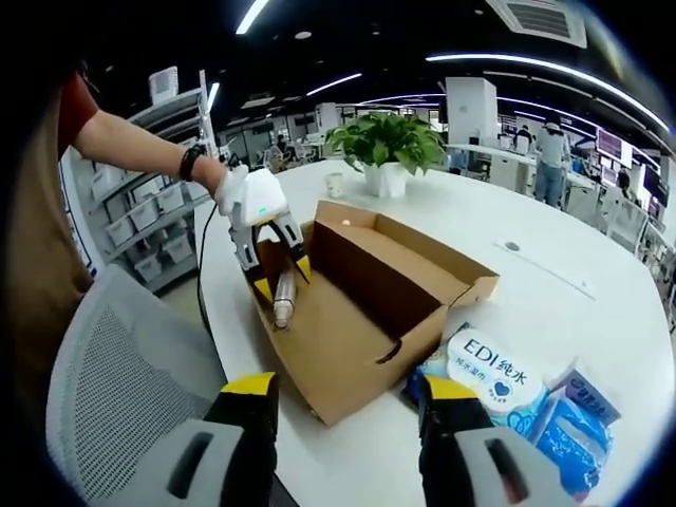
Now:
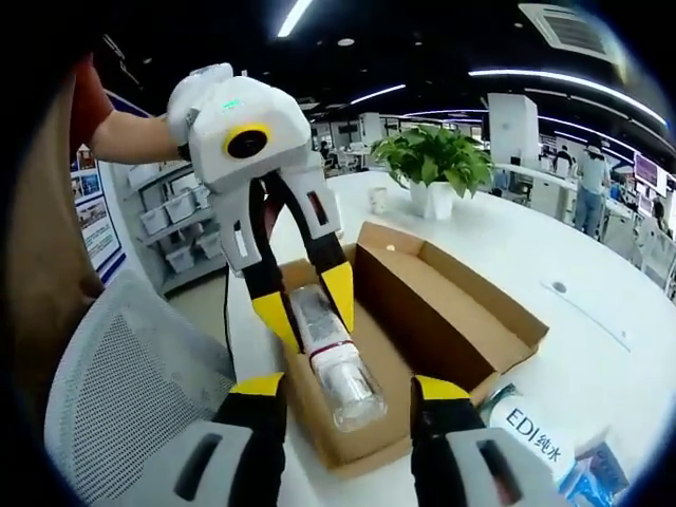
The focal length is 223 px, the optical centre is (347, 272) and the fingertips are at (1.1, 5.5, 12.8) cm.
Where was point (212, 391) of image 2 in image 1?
[198, 375]
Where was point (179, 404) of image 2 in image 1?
[169, 387]
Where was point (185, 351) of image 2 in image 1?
[171, 340]
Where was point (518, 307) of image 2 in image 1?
[466, 259]
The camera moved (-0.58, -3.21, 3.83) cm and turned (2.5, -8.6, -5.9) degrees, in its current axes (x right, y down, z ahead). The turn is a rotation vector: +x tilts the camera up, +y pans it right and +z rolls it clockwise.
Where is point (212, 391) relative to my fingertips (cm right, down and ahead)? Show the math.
In image 1: (198, 375)
Lens distortion: too large to triangulate
Estimated depth ≈ 21.8 cm
Right of the camera ≈ -17.3 cm
Down from the camera ≈ 15.2 cm
Offset = (right, down, depth) - fingertips = (-17.3, 15.2, 21.8) - (1.1, 5.5, 12.8) = (-18.4, 9.7, 9.0) cm
If I closed now, would that point be between the fingertips? no
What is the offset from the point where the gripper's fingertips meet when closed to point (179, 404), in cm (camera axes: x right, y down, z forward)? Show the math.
In image 1: (169, 387)
Lens distortion: too large to triangulate
Estimated depth ≈ 15.3 cm
Right of the camera ≈ -17.8 cm
Down from the camera ≈ 13.8 cm
Offset = (right, down, depth) - fingertips = (-17.8, 13.8, 15.3) - (1.1, 5.5, 12.8) = (-18.9, 8.3, 2.5) cm
If I closed now, would that point be between the fingertips? no
